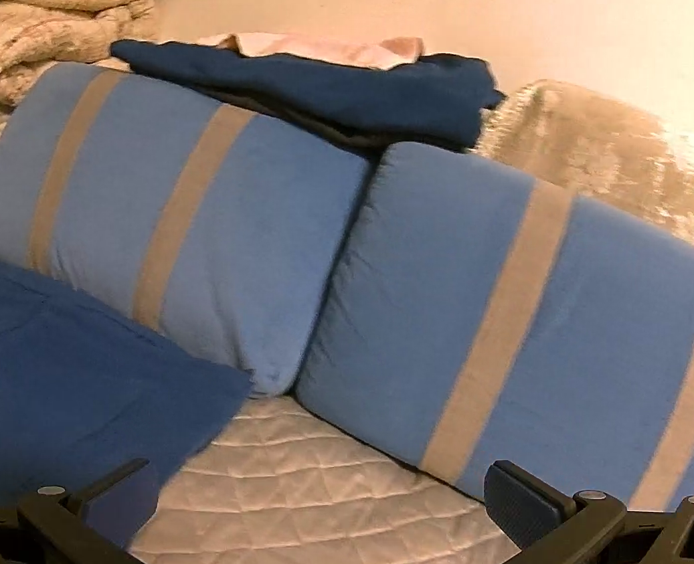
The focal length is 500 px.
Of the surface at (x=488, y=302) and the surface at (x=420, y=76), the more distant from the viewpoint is the surface at (x=420, y=76).
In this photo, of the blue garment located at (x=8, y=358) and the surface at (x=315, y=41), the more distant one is the surface at (x=315, y=41).
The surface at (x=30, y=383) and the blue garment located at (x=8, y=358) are 4.8 centimeters apart.
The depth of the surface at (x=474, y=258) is 45.0 centimeters.
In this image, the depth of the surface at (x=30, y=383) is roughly 39.1 centimeters.
